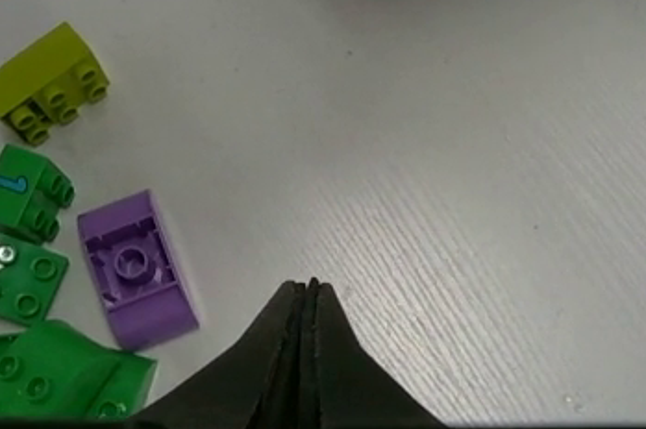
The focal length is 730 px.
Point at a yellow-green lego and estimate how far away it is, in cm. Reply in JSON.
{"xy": [54, 78], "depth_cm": 30.2}
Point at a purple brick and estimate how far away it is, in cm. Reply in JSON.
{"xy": [124, 245], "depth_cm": 29.9}
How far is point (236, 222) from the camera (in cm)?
31.9
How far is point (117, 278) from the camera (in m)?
0.294
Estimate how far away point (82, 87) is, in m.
0.318
